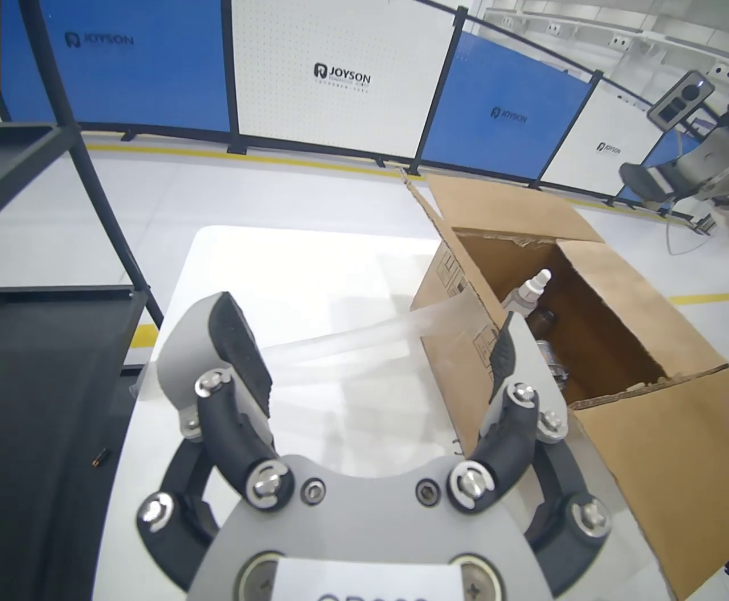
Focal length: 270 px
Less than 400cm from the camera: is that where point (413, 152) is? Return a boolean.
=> true
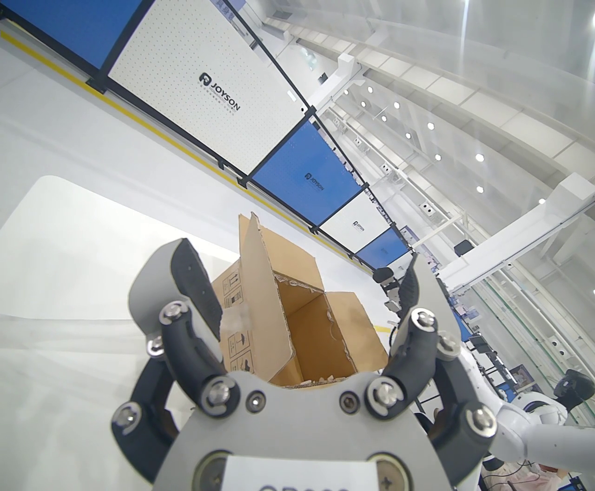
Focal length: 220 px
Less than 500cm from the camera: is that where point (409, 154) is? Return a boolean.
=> false
